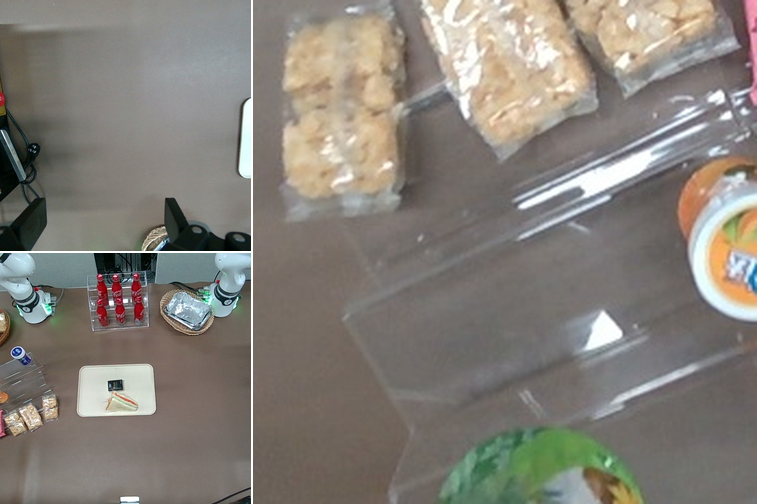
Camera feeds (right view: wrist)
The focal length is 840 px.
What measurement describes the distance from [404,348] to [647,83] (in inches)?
8.84

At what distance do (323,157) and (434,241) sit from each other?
8.7cm

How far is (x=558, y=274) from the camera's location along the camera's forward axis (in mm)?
516

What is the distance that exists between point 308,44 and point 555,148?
148 mm

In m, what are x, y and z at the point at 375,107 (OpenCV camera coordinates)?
(-0.069, -0.078, 0.467)

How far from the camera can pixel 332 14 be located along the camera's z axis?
0.491 meters

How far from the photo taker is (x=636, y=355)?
507mm

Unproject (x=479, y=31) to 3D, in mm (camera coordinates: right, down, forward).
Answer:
(-12, -116, 454)

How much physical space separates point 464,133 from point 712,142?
0.472 ft

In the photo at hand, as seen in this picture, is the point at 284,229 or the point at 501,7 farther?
the point at 284,229

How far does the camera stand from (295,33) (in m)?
0.484

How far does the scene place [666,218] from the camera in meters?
0.499

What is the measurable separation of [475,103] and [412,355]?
175 millimetres

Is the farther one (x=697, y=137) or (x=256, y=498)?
(x=256, y=498)

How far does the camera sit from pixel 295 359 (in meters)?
0.556

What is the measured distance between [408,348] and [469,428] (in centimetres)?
6.5

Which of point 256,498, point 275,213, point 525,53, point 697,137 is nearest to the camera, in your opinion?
point 525,53

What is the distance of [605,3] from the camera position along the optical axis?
43.5 cm

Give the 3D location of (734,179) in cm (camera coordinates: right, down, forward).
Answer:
(10.5, -3.3, 37.7)

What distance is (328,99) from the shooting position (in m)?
0.467

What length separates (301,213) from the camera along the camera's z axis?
0.473 m

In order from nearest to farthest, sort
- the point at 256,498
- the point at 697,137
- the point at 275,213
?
the point at 697,137 < the point at 275,213 < the point at 256,498

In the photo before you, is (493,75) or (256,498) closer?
(493,75)
